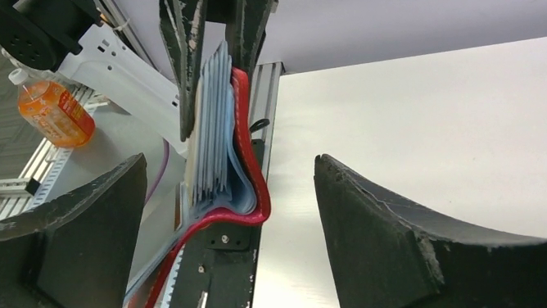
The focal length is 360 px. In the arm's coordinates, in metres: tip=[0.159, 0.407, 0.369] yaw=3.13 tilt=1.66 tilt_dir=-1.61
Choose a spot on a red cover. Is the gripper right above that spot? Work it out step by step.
Red cover: at (219, 215)
Going straight down, the gripper lands at: (229, 160)
Gap right in the image ≈ -0.005 m
Gap up in the image ≈ -0.023 m
Image right, in the arm's axes = (cos(yaw), sin(yaw)) = (cos(3.13), sin(3.13)) = (-1.000, 0.012)
Image up, in the arm's axes = (-sin(yaw), cos(yaw)) = (-0.012, -1.000)
Move = gap right × image right + gap up × image up = -0.005 × (-1.000, 0.012) + (-0.023) × (-0.012, -1.000) = (0.005, 0.023) m
New position = tip + move = (0.159, 0.407) + (0.005, 0.023) = (0.164, 0.430) m
Distance to move = √(0.005² + 0.023²) = 0.024 m
Lined up (within 0.02 m)? 0.024 ≥ 0.02, so no
